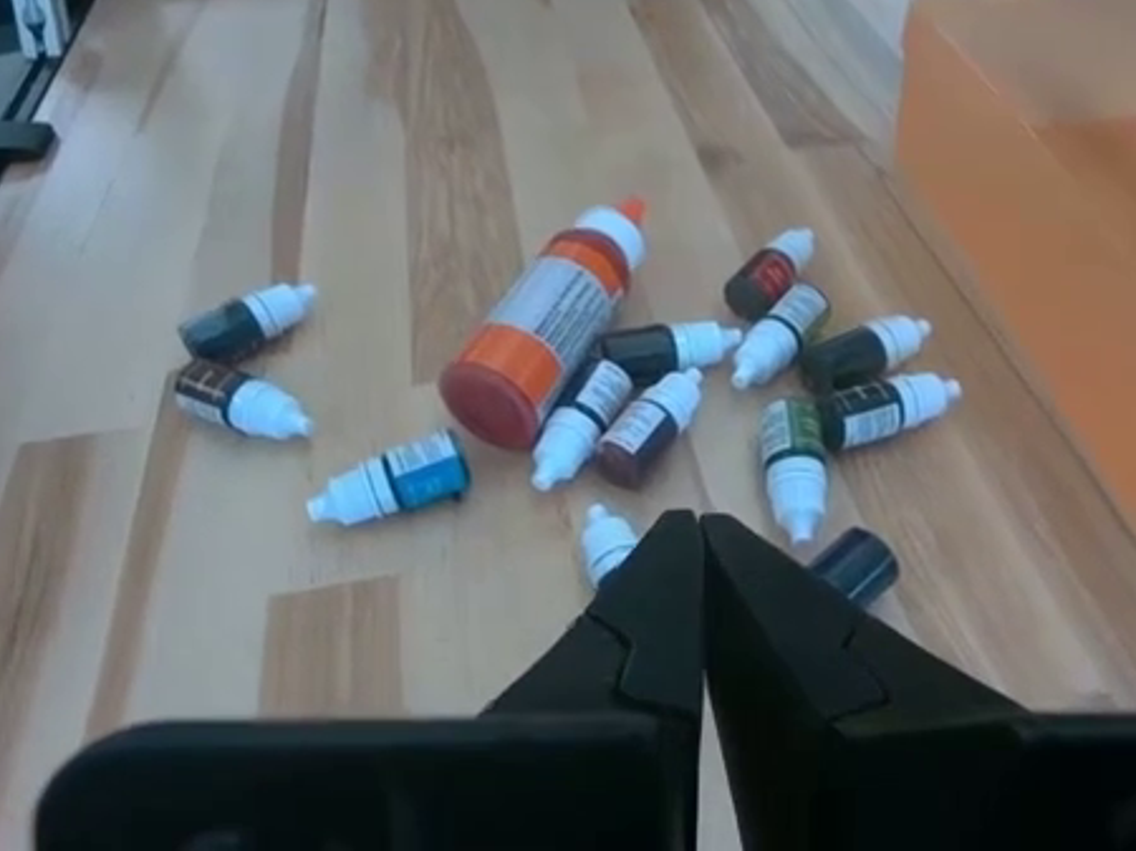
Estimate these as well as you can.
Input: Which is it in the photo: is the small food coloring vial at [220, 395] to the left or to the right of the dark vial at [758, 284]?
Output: Left
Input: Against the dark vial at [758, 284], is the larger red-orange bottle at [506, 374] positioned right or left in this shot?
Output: Left
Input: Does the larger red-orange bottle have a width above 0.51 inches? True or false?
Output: True
